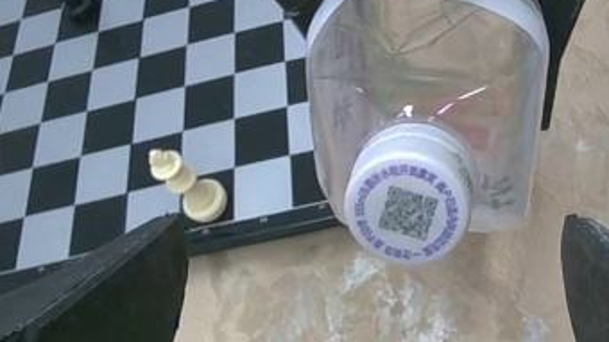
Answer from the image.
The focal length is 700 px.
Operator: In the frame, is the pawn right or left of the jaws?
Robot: left
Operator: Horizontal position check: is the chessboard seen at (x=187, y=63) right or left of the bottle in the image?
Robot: left
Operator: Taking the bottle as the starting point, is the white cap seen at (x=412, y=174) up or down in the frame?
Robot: down
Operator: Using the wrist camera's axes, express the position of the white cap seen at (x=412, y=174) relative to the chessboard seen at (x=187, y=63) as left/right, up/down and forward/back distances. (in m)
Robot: 0.153 to the right, 0.051 down and 0.322 back
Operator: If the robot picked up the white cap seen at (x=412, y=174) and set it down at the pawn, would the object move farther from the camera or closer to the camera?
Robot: farther
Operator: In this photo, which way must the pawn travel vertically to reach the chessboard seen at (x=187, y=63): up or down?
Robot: up
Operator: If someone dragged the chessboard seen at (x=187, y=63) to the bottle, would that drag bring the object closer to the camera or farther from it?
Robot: closer
